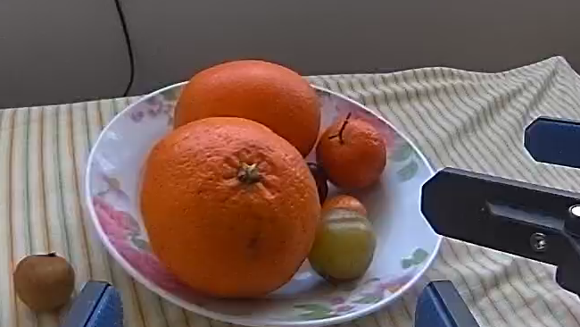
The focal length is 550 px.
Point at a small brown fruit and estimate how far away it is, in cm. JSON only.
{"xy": [45, 282], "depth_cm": 21.3}
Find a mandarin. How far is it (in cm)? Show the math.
Position in the image: (352, 150)
Edge pixels: (318, 142), (385, 163)
Size in pixels = sqrt((385 - 318)^2 + (163 - 142)^2) = 70 px
Real size: about 3.7 cm
Distance = focal length * real size / size in pixels = 550 * 3.7 / 70 = 29.1 cm
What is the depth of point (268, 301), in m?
0.218
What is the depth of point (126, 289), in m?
0.240
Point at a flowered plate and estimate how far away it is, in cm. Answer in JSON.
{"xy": [120, 144], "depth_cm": 27.6}
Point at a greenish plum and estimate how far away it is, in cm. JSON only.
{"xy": [341, 247], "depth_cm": 22.9}
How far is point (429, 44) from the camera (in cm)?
66.7
